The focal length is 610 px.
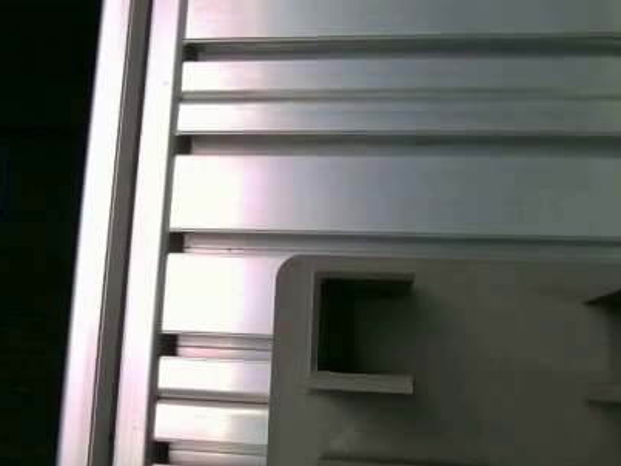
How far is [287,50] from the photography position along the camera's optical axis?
24.8 centimetres

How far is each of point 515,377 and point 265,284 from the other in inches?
3.76

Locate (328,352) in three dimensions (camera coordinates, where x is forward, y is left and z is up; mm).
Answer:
(213, -6, -42)

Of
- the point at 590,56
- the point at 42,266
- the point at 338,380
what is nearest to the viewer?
the point at 338,380

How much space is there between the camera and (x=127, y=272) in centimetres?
22.8

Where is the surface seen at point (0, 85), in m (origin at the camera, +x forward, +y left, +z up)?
(1.305, 0.662, 0.314)

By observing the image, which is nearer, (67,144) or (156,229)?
(156,229)

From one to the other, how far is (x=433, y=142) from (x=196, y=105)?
0.304 ft

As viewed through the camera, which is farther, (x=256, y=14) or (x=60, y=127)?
(x=60, y=127)

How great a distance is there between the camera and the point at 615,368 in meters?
0.214

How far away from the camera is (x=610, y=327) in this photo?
21.7 centimetres

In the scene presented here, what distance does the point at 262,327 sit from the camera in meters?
0.225

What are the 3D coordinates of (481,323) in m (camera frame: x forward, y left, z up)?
(0.216, -0.060, -0.032)

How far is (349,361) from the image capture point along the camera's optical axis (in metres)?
0.215

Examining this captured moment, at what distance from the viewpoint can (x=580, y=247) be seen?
22.7 cm

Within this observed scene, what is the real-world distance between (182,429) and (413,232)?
0.111m

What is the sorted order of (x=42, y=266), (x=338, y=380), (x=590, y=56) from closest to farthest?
(x=338, y=380) < (x=590, y=56) < (x=42, y=266)

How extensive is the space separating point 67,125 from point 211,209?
1173 mm

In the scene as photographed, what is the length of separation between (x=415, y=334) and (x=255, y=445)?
0.071 meters

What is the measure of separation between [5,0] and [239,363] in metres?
1.397

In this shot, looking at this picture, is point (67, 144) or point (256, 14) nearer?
point (256, 14)

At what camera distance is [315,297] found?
8.06 inches

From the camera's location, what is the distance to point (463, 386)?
212 millimetres
